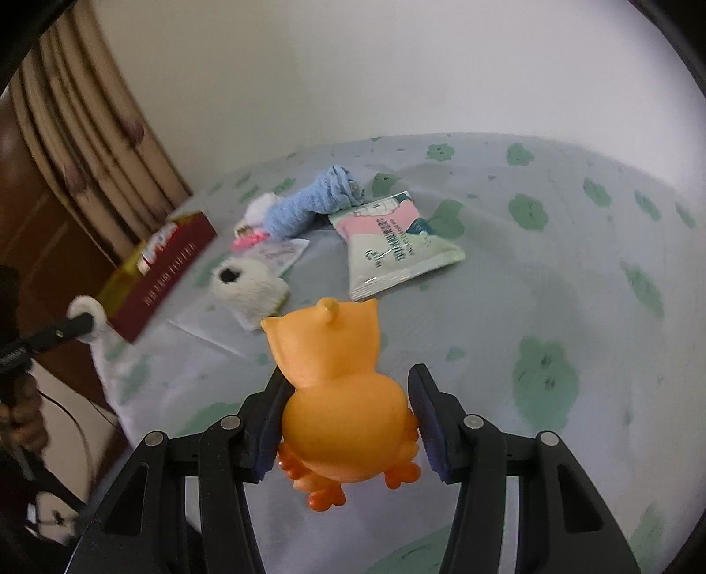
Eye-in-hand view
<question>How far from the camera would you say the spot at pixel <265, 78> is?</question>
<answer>423 mm.</answer>
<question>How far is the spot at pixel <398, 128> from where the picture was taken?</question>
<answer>435 mm.</answer>
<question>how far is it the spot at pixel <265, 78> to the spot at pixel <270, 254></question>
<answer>465 mm.</answer>
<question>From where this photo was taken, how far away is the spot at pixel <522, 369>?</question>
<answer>139 mm.</answer>
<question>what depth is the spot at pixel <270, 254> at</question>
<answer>284 mm.</answer>
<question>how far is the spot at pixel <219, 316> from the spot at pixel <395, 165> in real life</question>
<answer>315 mm.</answer>
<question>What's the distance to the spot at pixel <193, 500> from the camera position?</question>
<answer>133 mm.</answer>
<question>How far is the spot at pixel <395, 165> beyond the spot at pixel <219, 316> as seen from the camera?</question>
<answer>107 mm.</answer>
